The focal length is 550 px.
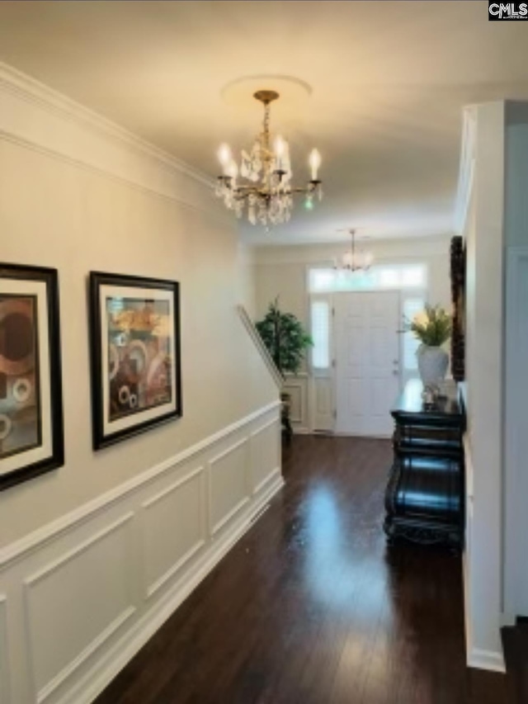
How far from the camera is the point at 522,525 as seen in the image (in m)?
2.98

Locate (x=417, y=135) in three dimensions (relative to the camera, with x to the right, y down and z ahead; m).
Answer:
(0.81, -1.15, 2.93)

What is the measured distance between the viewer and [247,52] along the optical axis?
192 cm

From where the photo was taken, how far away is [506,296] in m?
2.85

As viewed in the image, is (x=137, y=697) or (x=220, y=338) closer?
(x=137, y=697)

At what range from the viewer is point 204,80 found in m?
2.16

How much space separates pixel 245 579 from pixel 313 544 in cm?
71

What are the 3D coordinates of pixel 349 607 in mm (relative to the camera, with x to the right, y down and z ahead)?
(494, 1478, 3184)

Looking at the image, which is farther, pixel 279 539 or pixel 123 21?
pixel 279 539

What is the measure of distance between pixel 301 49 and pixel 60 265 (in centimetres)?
129

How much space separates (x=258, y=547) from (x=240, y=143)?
109 inches

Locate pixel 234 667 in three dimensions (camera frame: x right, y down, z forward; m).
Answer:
(-0.14, 1.53, 2.67)

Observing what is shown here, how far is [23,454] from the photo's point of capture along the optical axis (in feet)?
6.94

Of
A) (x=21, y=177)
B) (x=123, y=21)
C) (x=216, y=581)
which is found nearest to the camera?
(x=123, y=21)

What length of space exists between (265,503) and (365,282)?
3.61m

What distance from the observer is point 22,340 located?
211 centimetres

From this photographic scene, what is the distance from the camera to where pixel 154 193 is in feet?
10.3

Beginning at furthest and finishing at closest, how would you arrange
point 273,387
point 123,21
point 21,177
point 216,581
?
1. point 273,387
2. point 216,581
3. point 21,177
4. point 123,21

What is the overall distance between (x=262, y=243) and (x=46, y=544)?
19.1 feet

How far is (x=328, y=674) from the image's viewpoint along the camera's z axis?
259 centimetres

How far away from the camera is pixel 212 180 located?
376 centimetres

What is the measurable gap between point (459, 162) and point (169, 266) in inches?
75.6

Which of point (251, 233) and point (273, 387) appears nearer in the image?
point (273, 387)
